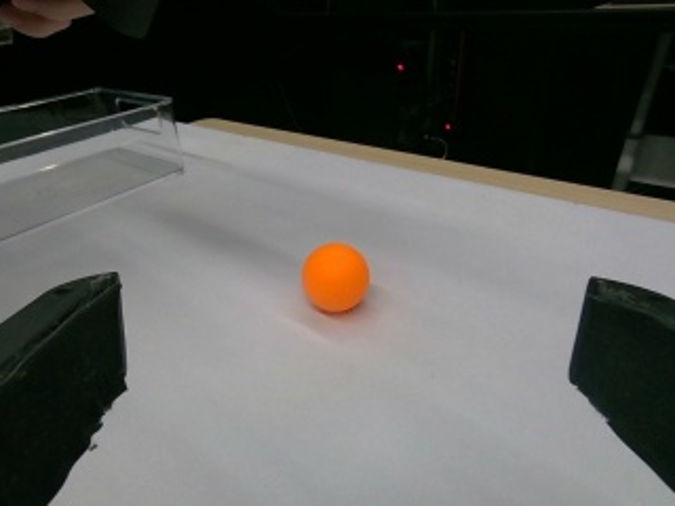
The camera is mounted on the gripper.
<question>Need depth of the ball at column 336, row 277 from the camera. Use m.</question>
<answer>The depth is 0.253 metres.</answer>
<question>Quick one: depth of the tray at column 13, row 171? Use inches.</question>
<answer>14.6 inches from the camera.</answer>
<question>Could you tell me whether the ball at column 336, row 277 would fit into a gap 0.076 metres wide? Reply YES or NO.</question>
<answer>YES</answer>
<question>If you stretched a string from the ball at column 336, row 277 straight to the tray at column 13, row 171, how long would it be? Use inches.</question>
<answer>About 11.4 inches.</answer>
